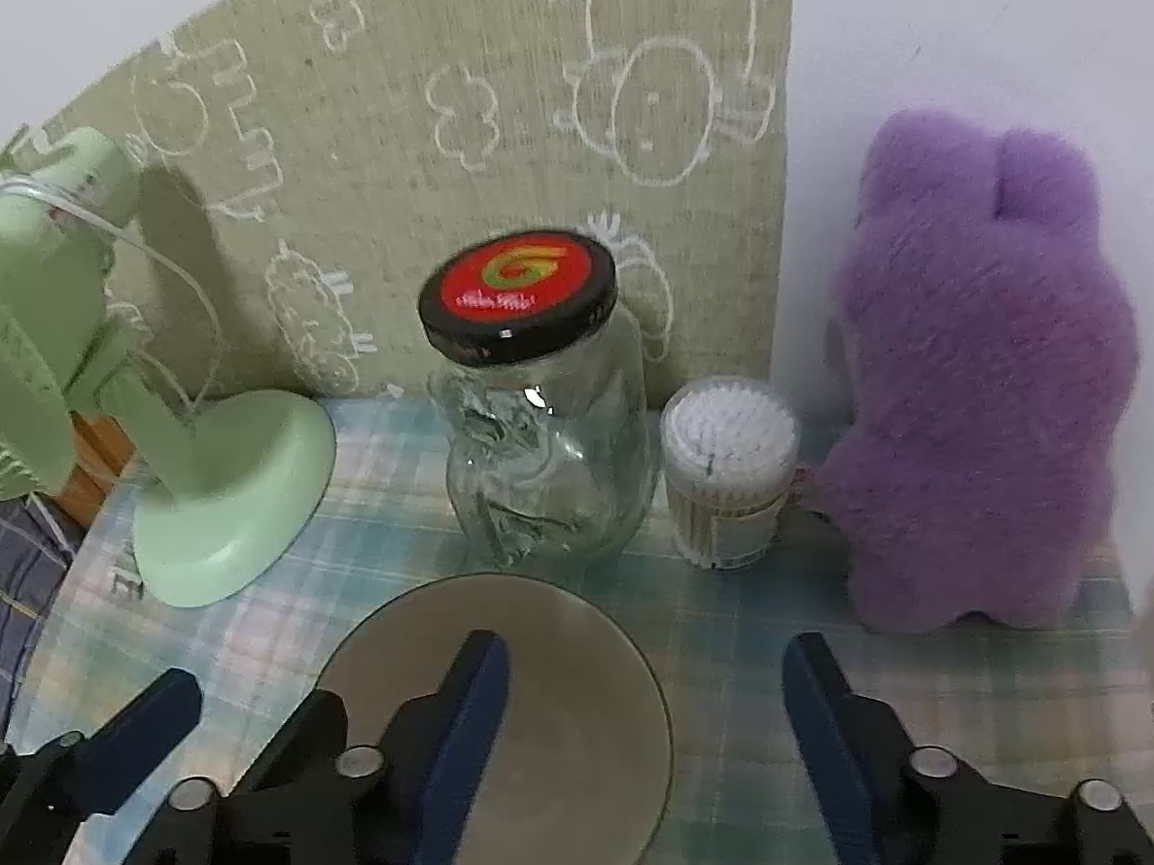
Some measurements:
Operator: If the image is turned a quarter turn clockwise, does the purple plush toy located at (986, 316) end up lower or higher than the black lid located at (515, 298)?
Robot: Lower
Operator: Which sits closer to the frame's left border: the purple plush toy located at (986, 316) or the black lid located at (515, 298)?
Robot: The black lid
Operator: Treating the picture as a map oriented with north at the top, which is further south: the small white-lidded jar located at (726, 434) or the black lid located at (515, 298)?
Robot: The small white-lidded jar
